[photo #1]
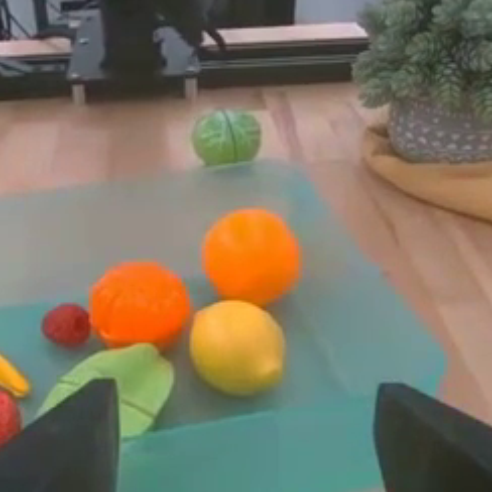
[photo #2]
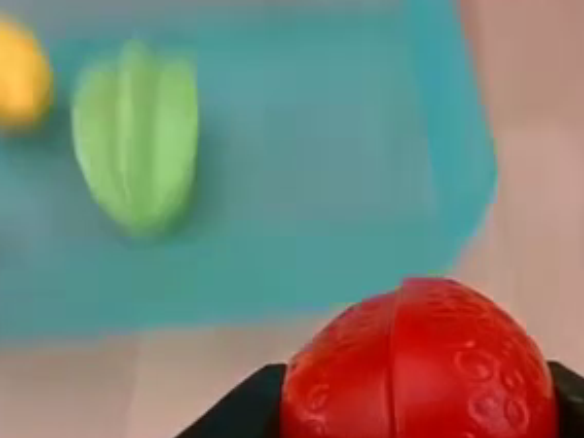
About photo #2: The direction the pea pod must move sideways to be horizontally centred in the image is right.
